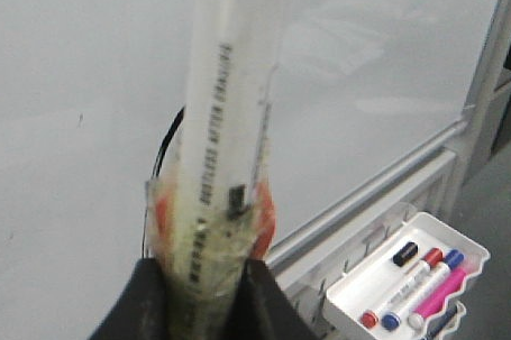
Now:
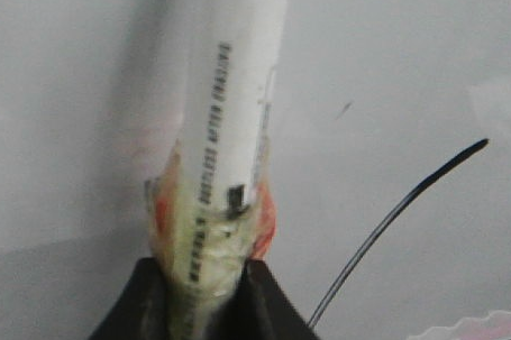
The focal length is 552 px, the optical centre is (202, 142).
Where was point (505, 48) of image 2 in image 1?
[186, 44]
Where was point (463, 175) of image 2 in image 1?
hidden
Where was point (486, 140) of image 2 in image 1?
hidden
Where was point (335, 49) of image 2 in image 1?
[75, 84]
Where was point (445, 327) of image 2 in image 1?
hidden
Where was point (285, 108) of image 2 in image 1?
[61, 128]
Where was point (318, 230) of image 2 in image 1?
[127, 194]
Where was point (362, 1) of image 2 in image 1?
[77, 53]
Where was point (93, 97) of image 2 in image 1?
out of view
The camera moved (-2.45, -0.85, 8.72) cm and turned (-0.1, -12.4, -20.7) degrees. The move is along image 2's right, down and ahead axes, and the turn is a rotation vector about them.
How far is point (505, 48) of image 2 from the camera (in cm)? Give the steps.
Match in image 1: (186, 44)
Lens distortion: small
Corrected for the turn = (186, 44) rotated by (0.1, 12.4, 20.7) degrees = (341, 63)
Disparity in x = 341 - 505 = -164 px
Pixels from centre = 341 - 202 = 139 px
Depth = (focal length · move right - pixels from centre · move ahead) / disparity = (552 · (-2.45) - 139 · 8.72) / (-164) = (-1352.4 - 1212.08) / (-164) = -2564.48 / (-164) = 15.6 cm
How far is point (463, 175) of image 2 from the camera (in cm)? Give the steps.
Match in image 1: hidden, so can't triangulate
Depth ≈ 19.5 cm
